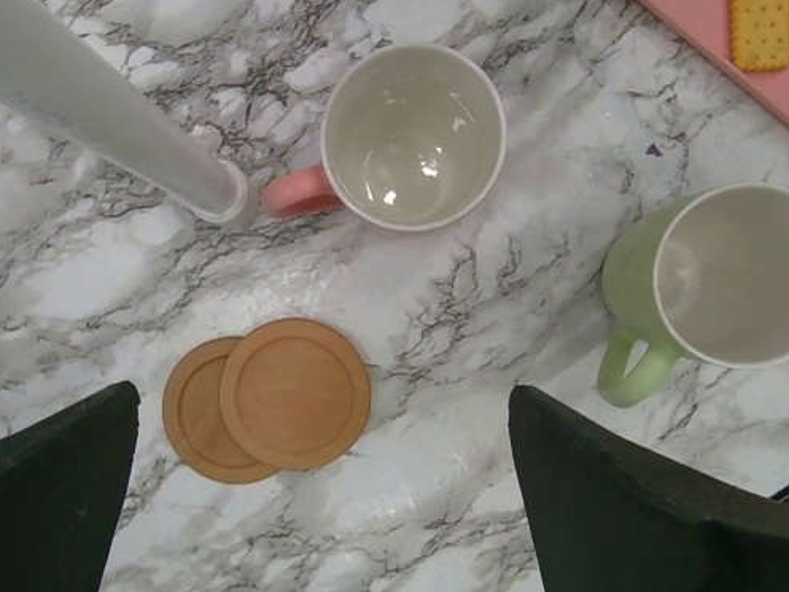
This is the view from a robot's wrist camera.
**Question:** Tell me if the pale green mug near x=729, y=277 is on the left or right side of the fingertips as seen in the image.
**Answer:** Right

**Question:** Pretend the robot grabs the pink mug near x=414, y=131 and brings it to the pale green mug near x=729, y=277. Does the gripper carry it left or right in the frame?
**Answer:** Right

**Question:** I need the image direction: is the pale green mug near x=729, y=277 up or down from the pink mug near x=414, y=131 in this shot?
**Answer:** Down

